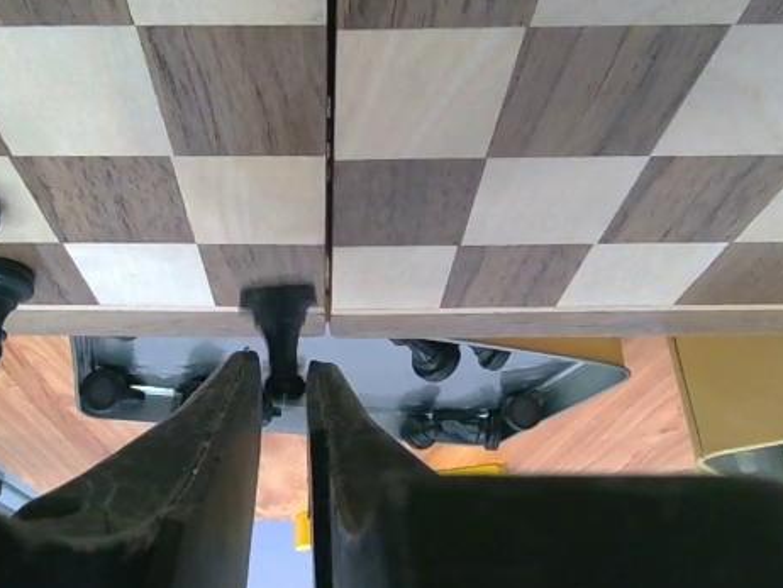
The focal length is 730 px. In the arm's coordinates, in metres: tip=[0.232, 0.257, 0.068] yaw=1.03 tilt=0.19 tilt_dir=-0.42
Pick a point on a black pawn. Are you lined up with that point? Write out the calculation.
Black pawn: pixel (0, 280)
Where the gripper would land: (280, 254)
Error right in the picture ≈ -0.064 m
Error up in the picture ≈ -0.004 m
Picture right, in the arm's axes = (cos(yaw), sin(yaw)) = (cos(1.03), sin(1.03)) = (0.515, 0.857)
Picture up, in the arm's axes = (-sin(yaw), cos(yaw)) = (-0.857, 0.515)
Move = error right × picture right + error up × picture up = -0.064 × (0.515, 0.857) + (-0.004) × (-0.857, 0.515) = (-0.030, -0.057) m
Target = tip + move = (0.232, 0.257) + (-0.030, -0.057) = (0.202, 0.200) m
Length of the move = √((-0.030)² + (-0.057)²) = 0.064 m
Lined up (within 0.02 m)? 0.064 ≥ 0.02, so no
